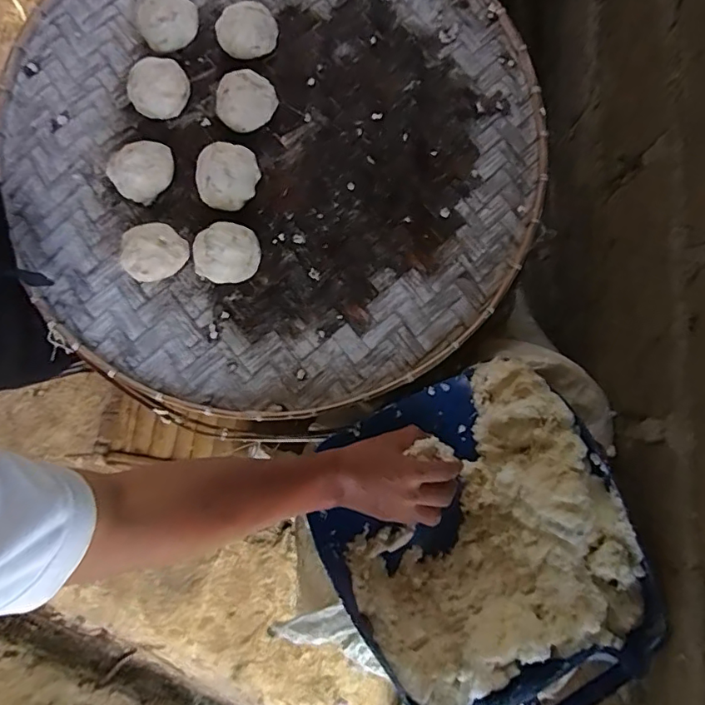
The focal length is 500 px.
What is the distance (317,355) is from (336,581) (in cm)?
24.7

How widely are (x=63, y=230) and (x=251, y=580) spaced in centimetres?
93.9

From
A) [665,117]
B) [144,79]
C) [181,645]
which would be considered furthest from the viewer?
[181,645]

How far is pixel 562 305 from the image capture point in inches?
31.38

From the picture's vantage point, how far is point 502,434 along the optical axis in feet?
2.042

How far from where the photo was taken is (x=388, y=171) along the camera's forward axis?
65.0 cm

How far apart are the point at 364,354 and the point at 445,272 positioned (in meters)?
0.150

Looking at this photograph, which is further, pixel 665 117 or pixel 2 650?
pixel 2 650

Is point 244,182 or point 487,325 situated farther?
point 487,325

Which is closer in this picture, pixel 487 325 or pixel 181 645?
pixel 487 325

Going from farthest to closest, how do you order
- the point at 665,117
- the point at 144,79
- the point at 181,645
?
the point at 181,645, the point at 144,79, the point at 665,117

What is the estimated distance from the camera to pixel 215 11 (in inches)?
26.14

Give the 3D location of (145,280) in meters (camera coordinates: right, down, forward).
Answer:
(-0.250, -0.089, 0.616)

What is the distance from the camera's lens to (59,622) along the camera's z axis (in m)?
1.349

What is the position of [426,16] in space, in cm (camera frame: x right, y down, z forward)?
(10.4, -47.5, 65.7)

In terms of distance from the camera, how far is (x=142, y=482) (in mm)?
407

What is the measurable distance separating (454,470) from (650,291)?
1.021ft

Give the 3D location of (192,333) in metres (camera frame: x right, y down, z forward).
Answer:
(-0.197, -0.027, 0.636)

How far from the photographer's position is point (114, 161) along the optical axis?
23.68 inches

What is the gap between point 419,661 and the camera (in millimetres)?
551

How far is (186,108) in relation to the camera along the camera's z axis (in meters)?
0.649

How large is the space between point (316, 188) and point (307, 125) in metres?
0.091

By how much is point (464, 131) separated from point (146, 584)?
4.012 ft
